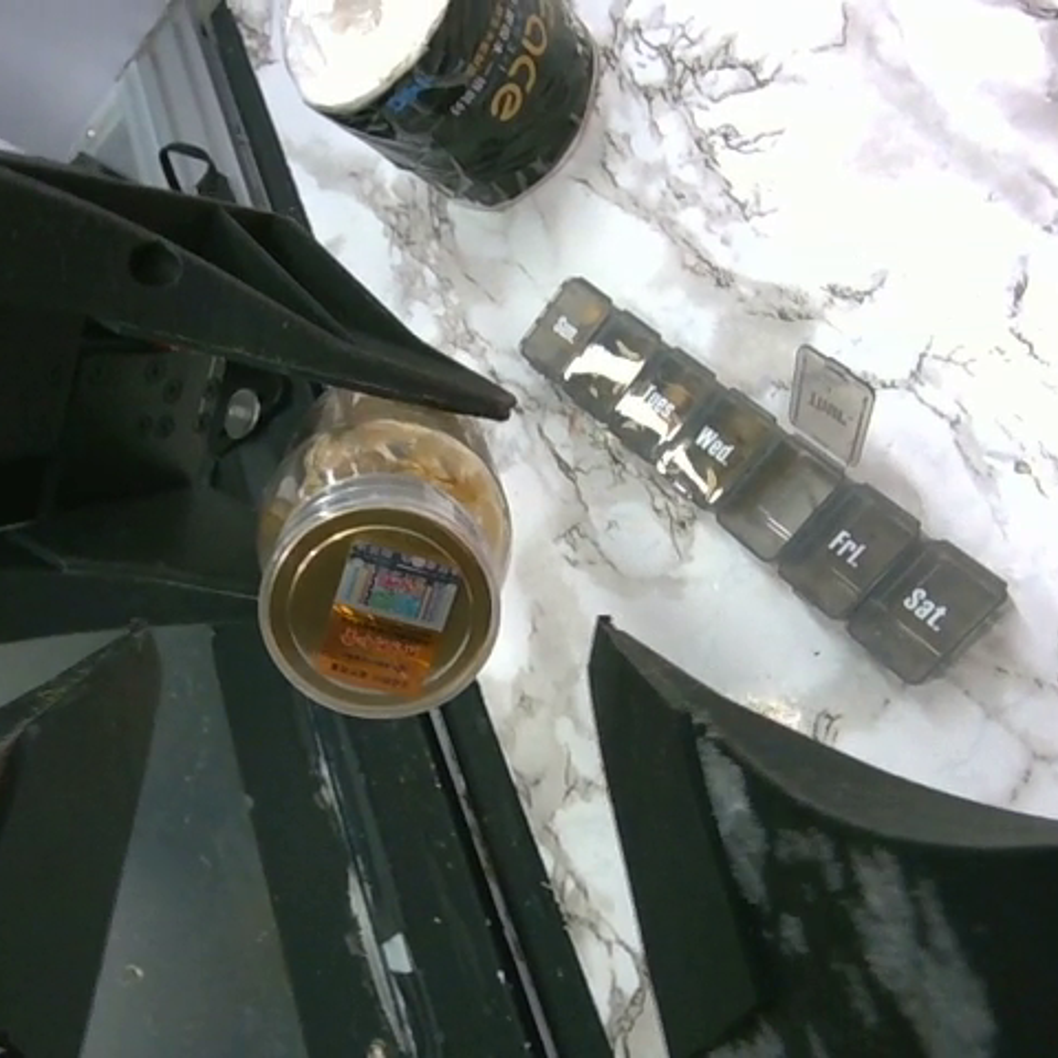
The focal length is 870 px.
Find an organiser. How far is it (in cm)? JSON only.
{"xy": [851, 552], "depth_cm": 27.0}
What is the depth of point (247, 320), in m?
0.167
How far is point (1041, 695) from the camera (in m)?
0.252
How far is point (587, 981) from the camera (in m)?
0.330
